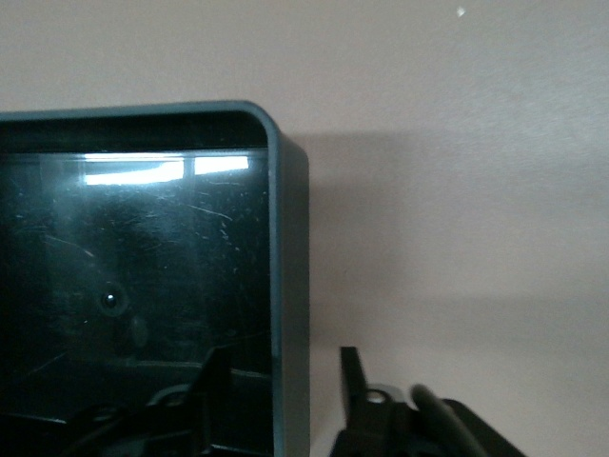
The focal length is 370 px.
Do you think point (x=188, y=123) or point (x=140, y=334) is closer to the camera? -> point (x=188, y=123)
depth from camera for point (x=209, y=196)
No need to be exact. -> 0.24 m
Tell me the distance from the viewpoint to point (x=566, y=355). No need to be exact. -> 0.22 m
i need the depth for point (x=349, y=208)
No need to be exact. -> 0.24 m
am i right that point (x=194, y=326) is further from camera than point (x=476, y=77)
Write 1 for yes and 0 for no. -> 1
